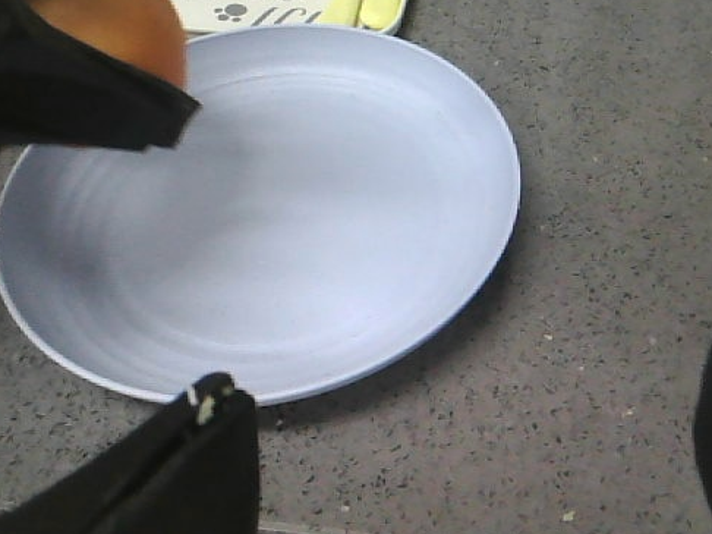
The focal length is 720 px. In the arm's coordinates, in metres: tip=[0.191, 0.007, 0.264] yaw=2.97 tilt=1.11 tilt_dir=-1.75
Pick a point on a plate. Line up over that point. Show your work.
Plate: at (330, 211)
Where the gripper would land: below the picture
Offset right in the picture ≈ -0.066 m
Offset up in the picture ≈ 0.186 m
Picture right, in the arm's axes = (cos(yaw), sin(yaw)) = (cos(2.97), sin(2.97)) = (-0.985, 0.171)
Picture up, in the arm's axes = (-sin(yaw), cos(yaw)) = (-0.171, -0.985)
Move = offset right × picture right + offset up × picture up = -0.066 × (-0.985, 0.171) + 0.186 × (-0.171, -0.985) = (0.033, -0.194) m
Target = tip + move = (0.191, 0.007) + (0.033, -0.194) = (0.224, -0.187) m
Length of the move = √(0.033² + (-0.194)²) = 0.197 m
Lined up before the move (within 0.02 m)? 0.197 ≥ 0.02, so no
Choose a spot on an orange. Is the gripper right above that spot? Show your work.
Orange: at (120, 16)
Where the gripper would land: below the picture
Offset right in the picture ≈ -0.100 m
Offset up in the picture ≈ 0.134 m
Picture right, in the arm's axes = (cos(yaw), sin(yaw)) = (cos(2.97), sin(2.97)) = (-0.985, 0.171)
Picture up, in the arm's axes = (-sin(yaw), cos(yaw)) = (-0.171, -0.985)
Move = offset right × picture right + offset up × picture up = -0.100 × (-0.985, 0.171) + 0.134 × (-0.171, -0.985) = (0.076, -0.149) m
Target = tip + move = (0.191, 0.007) + (0.076, -0.149) = (0.267, -0.142) m
Length of the move = √(0.076² + (-0.149)²) = 0.167 m
Lined up (within 0.02 m)? 0.167 ≥ 0.02, so no
